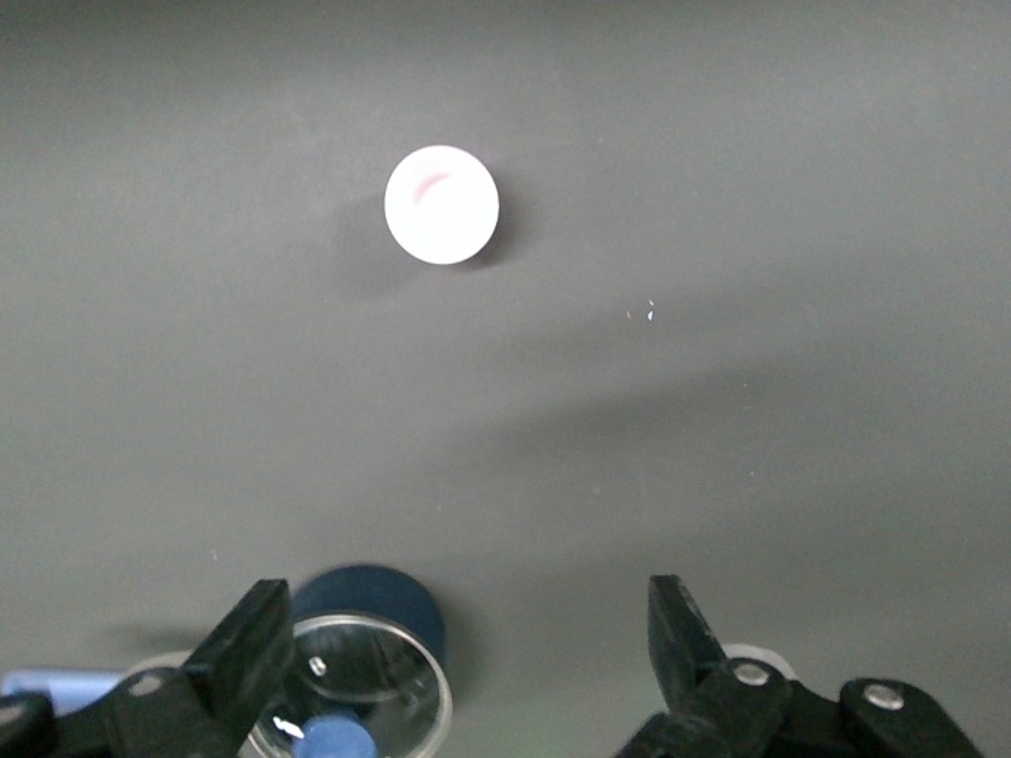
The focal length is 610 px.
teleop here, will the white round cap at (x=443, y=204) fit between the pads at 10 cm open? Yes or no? yes
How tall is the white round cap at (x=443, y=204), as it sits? 8 cm
